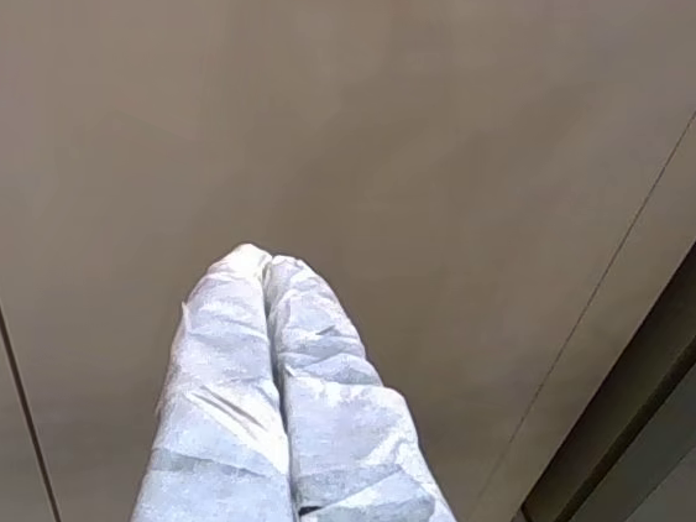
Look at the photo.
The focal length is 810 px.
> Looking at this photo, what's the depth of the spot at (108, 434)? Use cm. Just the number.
65.6
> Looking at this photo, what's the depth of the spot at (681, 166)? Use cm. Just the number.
62.4
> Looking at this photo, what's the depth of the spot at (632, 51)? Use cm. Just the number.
52.8
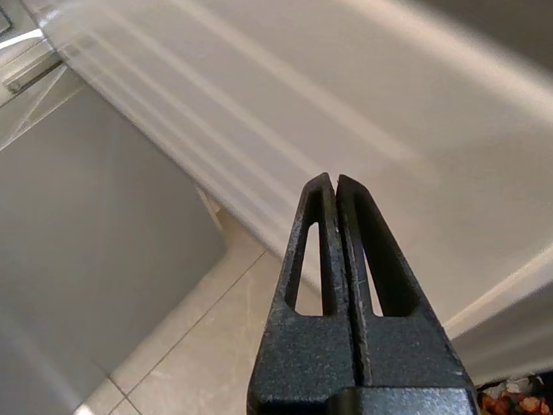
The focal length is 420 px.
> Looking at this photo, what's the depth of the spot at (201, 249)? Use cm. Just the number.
115.2
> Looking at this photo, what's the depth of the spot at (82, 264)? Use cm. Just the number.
80.5
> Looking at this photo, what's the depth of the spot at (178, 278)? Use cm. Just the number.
115.5
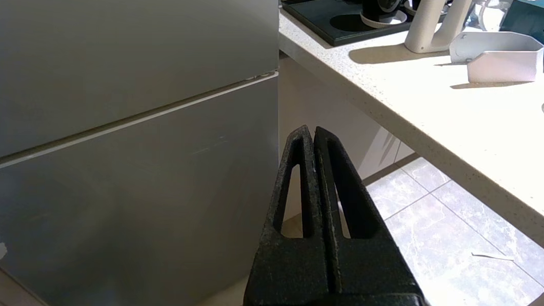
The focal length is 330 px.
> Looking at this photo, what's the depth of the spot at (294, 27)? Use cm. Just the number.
75.3
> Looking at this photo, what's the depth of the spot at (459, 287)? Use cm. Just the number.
117.9
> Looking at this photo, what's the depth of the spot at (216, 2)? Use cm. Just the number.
54.9
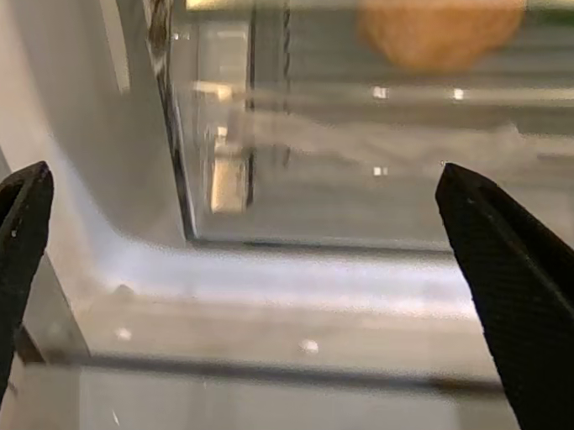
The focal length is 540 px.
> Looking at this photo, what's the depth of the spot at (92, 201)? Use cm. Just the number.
20.0
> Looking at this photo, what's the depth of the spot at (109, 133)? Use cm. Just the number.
18.5
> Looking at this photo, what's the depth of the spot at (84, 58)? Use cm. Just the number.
16.2
